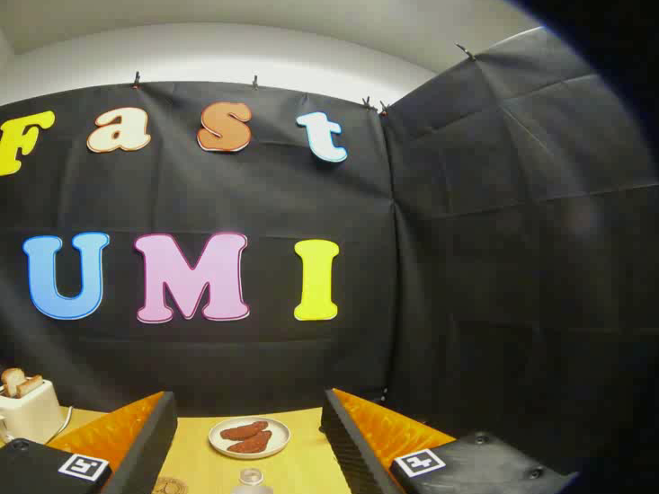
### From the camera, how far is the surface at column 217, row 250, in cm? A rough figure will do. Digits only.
85

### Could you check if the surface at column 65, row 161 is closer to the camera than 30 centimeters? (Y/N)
N

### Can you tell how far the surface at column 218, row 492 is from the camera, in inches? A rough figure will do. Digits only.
13

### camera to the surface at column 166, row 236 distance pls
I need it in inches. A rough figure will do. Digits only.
31

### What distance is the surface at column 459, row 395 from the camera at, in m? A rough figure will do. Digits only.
0.79

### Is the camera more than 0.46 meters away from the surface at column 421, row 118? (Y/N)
Y

